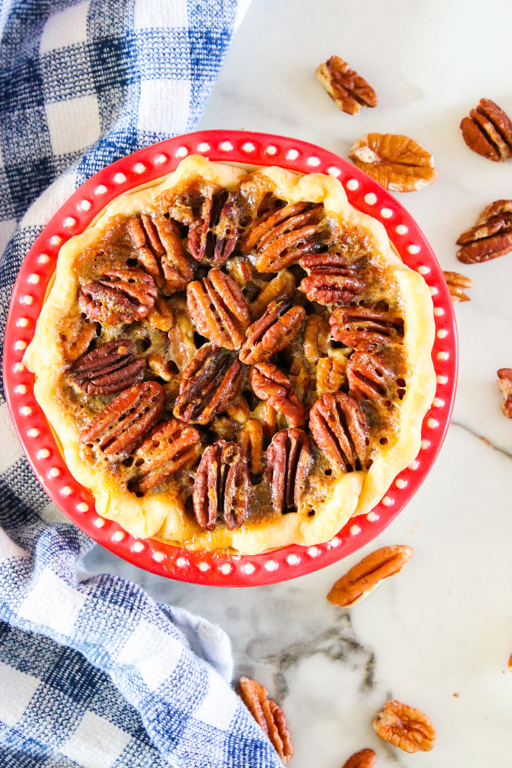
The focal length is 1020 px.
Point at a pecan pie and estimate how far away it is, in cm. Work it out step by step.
Location: (233, 359)
Edge pixels: (37, 326), (433, 390)
Apparent span = sqrt((433 - 37)^2 + (390 - 326)^2) = 401 px
True span ≈ 14.2 cm
Depth = focal length * true span / apparent span = 1020 * 14.2 / 401 = 36.1 cm
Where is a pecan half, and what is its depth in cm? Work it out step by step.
Location: (222, 487)
Edge pixels: (212, 530), (225, 440)
Apparent span = sqrt((225 - 212)^2 + (530 - 440)^2) = 91 px
True span ≈ 3.2 cm
Depth = focal length * true span / apparent span = 1020 * 3.2 / 91 = 35.9 cm
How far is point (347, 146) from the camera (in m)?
0.438
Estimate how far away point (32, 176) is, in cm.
43.2
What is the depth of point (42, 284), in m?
0.385
